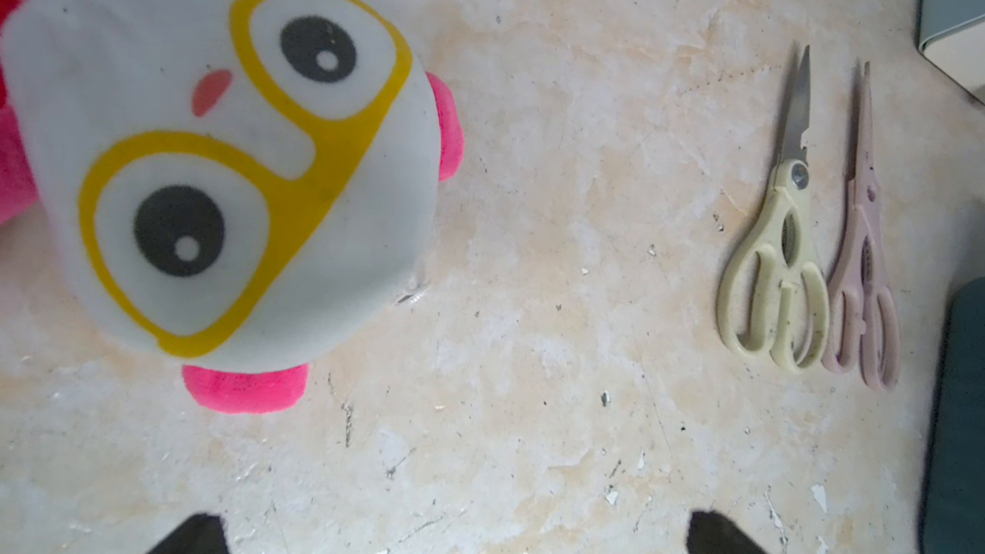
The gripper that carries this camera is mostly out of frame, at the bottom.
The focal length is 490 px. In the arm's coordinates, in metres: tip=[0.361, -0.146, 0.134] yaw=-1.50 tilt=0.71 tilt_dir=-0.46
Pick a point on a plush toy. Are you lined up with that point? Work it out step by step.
Plush toy: at (216, 114)
Going straight down, the gripper lands at: (352, 426)
Error right in the picture: about -0.050 m
Error up in the picture: about 0.086 m
Picture right, in the arm's axes = (cos(yaw), sin(yaw)) = (cos(-1.50), sin(-1.50)) = (0.071, -0.997)
Picture up, in the arm's axes = (-sin(yaw), cos(yaw)) = (0.997, 0.071)
Move = error right * picture right + error up * picture up = -0.050 * (0.071, -0.997) + 0.086 * (0.997, 0.071) = (0.082, 0.056) m
Goal = tip + move = (0.361, -0.146) + (0.082, 0.056) = (0.443, -0.090) m
Distance to move = sqrt(0.082^2 + 0.056^2) = 0.099 m
Lined up (within 0.02 m)? 0.099 >= 0.02, so no
